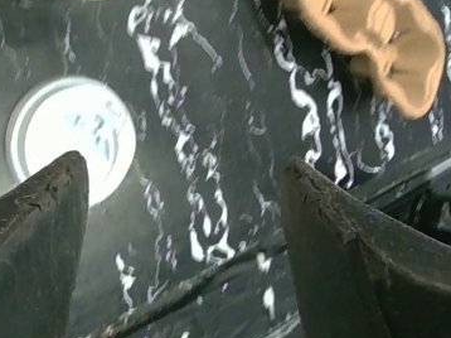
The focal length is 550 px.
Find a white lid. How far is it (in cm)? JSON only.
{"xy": [72, 115], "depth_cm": 36.2}
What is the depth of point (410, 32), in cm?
55.0
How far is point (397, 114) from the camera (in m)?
0.589
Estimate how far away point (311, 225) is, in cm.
10.9
